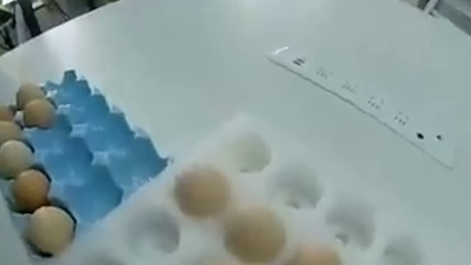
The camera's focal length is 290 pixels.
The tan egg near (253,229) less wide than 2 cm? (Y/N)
N
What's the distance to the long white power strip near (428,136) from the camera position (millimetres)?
308 mm
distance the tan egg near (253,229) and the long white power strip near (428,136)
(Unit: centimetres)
27.4 cm
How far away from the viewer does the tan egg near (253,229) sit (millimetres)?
188 mm
